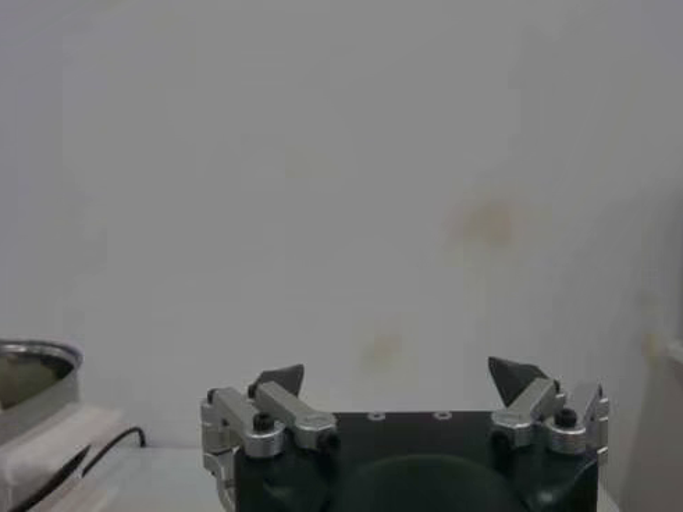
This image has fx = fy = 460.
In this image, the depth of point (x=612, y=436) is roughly 63cm.
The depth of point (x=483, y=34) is 58cm.
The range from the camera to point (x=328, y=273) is 64cm.
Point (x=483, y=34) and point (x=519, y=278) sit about 33cm from each other.
